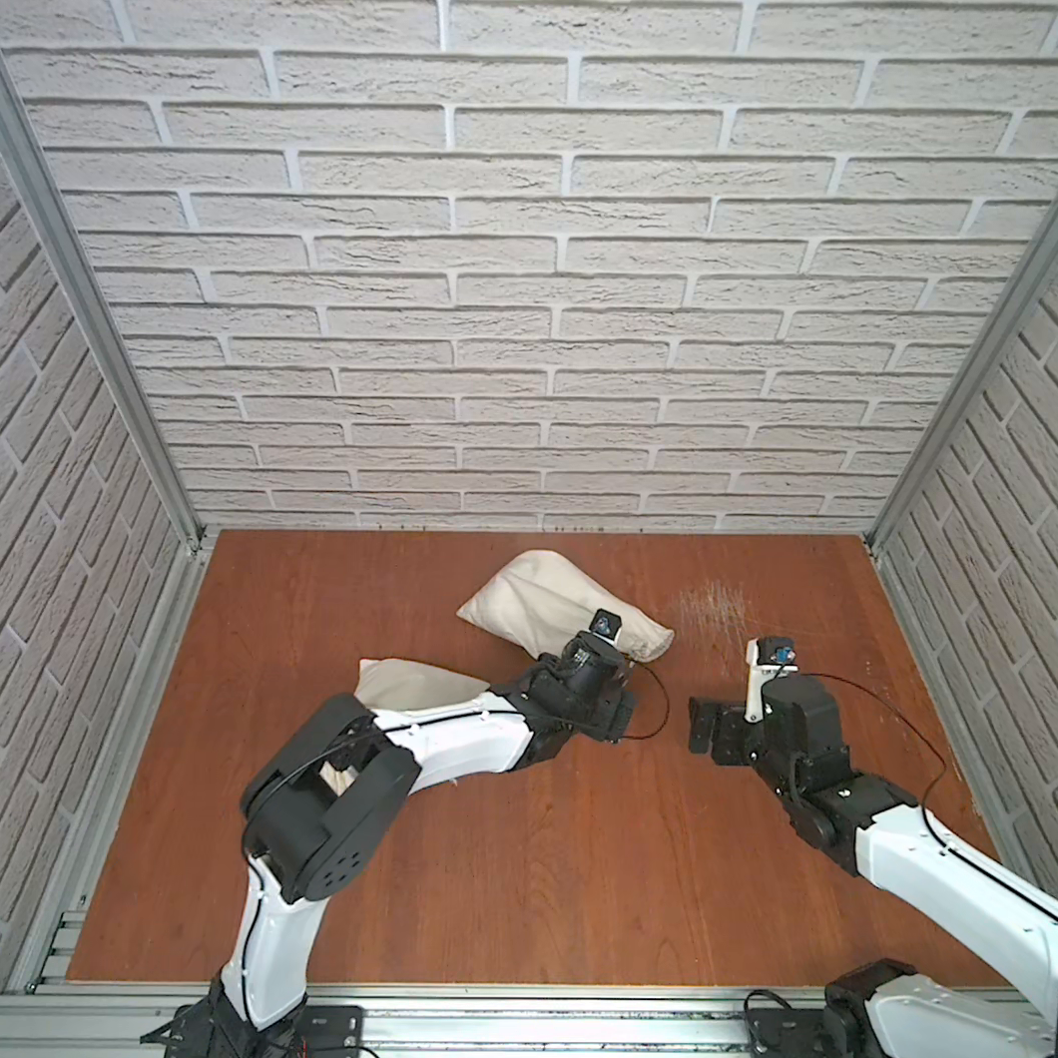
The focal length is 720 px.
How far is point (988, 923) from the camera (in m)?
0.490
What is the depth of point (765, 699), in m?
0.680
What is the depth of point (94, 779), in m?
0.994
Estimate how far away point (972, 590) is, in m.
1.032
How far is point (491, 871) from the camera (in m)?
0.876
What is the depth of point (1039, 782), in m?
0.901
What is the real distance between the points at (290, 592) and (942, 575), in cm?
101.4
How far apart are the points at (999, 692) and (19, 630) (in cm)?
123.2
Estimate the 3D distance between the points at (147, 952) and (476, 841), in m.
0.391
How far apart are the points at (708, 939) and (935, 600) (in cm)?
66.1
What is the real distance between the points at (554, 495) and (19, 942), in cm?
94.2
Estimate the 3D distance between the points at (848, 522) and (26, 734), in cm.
126.1
